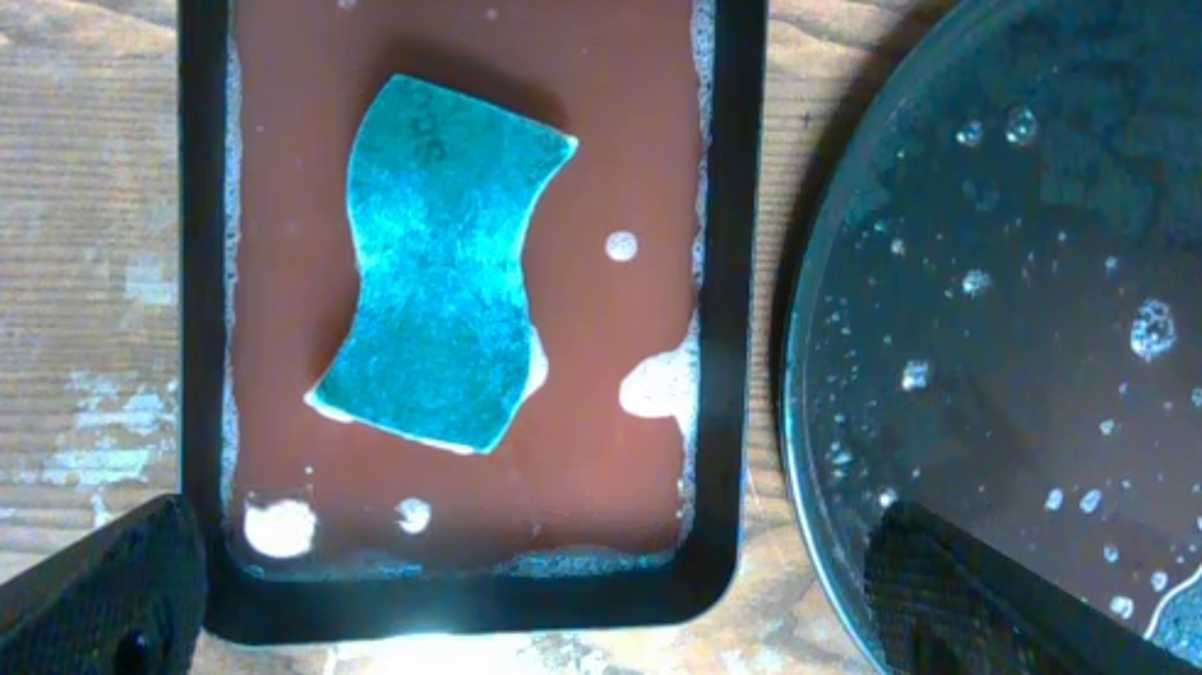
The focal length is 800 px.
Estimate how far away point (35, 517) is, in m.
0.28
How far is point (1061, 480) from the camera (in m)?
0.33
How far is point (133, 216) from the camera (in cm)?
27.5
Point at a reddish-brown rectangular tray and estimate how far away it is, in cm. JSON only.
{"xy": [214, 309], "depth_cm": 27.5}
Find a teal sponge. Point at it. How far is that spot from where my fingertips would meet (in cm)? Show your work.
Where the fingertips would meet: pixel (528, 542), depth ≈ 9.5 cm
Teal sponge: pixel (441, 260), depth ≈ 26.3 cm
Forward = object depth - fingertip depth = 26.3 - 9.5 = 16.8 cm
Right of the fingertips ≈ -3.0 cm
Down from the fingertips ≈ -3.4 cm
Straight-line distance = sqrt(forward^2 + right^2 + down^2) = sqrt(16.8^2 + (-3.0)^2 + (-3.4)^2) = 17.4 cm
